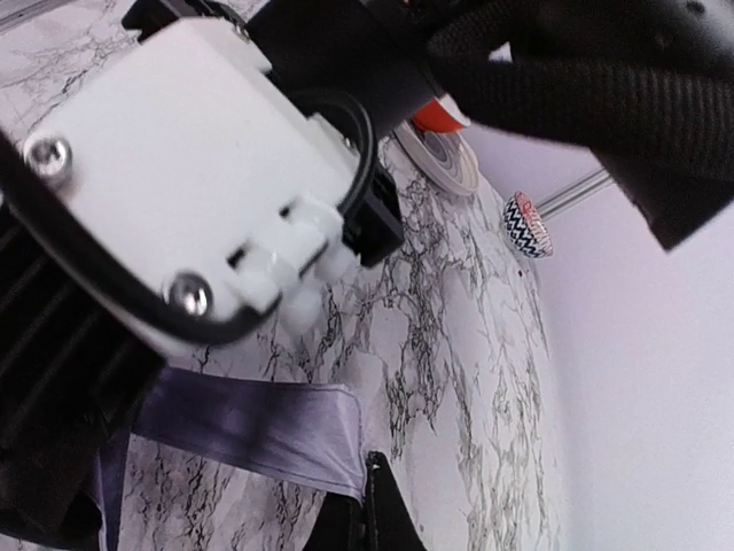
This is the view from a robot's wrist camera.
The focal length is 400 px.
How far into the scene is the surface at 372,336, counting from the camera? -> It's about 0.287 metres away.
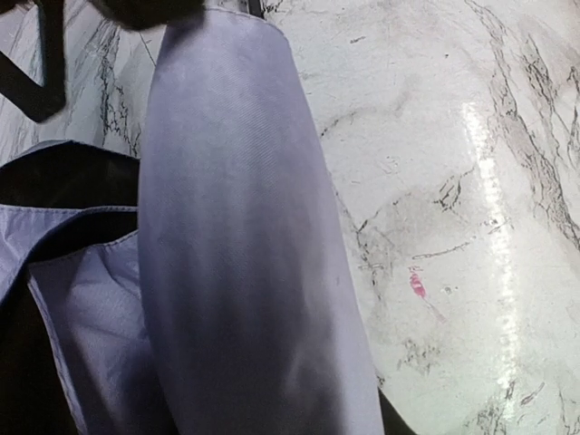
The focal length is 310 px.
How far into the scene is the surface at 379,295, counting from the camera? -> It's about 0.107 metres away.
